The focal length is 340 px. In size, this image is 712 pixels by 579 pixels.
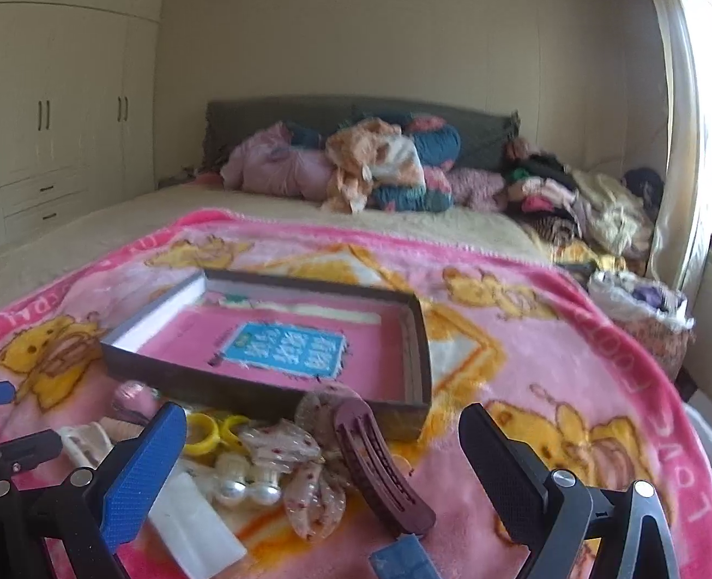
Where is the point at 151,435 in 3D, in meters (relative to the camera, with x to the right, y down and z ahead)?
(-0.061, 0.043, 0.080)

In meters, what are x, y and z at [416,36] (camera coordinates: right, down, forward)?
(0.467, -1.765, 1.823)

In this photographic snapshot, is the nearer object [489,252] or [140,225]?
[489,252]

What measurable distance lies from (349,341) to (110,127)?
2838 mm

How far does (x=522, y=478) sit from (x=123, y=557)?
0.222 meters

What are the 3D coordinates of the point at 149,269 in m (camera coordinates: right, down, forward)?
(-0.377, -0.043, 0.530)

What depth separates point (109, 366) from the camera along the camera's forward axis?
25.0cm

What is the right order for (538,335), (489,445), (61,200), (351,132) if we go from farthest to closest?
(61,200)
(351,132)
(538,335)
(489,445)

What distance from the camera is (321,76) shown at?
2.058 m

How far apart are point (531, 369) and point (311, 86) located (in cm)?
239.8

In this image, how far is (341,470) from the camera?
0.652ft

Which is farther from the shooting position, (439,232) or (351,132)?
(351,132)

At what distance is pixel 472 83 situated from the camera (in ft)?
6.181

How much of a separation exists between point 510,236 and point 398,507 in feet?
3.600

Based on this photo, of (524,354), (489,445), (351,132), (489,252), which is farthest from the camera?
(351,132)

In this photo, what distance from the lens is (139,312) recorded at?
1.012ft

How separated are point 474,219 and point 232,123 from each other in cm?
180.2

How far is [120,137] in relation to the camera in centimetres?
205.9

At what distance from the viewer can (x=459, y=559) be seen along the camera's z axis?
0.150 meters

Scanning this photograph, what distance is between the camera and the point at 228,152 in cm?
206.2

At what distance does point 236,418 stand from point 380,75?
2.389m

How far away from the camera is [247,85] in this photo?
2153 millimetres
